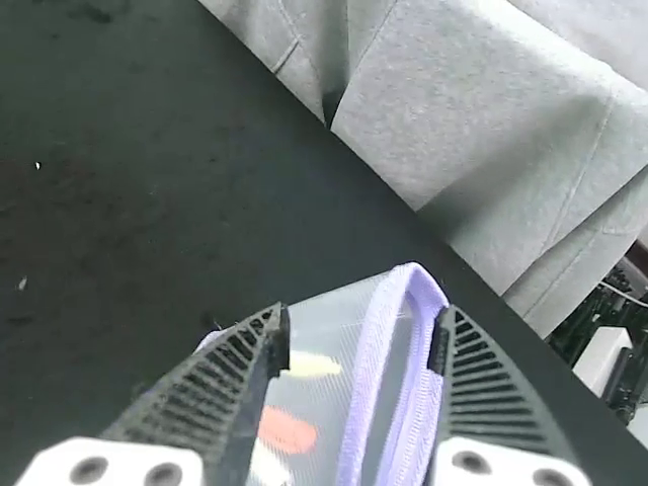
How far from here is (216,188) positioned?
17.59 inches

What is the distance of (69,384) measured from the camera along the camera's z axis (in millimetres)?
338

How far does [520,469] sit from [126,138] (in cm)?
45.6

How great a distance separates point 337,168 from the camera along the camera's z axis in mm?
503

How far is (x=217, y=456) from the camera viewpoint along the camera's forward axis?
8.2 centimetres

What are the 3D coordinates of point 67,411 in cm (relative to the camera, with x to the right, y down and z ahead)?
(-19.1, 12.1, 33.0)

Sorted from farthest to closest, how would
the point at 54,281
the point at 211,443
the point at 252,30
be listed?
the point at 252,30
the point at 54,281
the point at 211,443

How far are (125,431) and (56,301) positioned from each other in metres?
0.32

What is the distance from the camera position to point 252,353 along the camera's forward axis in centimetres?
11.7

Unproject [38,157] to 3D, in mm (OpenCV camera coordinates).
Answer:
(-262, -77, 410)

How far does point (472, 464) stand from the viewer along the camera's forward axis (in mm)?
79

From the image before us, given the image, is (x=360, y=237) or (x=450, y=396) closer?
(x=450, y=396)

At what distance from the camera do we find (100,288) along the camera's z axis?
375mm

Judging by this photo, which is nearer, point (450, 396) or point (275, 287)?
point (450, 396)

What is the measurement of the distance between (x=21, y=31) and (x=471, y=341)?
55.4 centimetres

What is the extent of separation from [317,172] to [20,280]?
28.6 centimetres

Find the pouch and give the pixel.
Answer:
(343, 406)

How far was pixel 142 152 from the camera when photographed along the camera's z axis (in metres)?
0.44
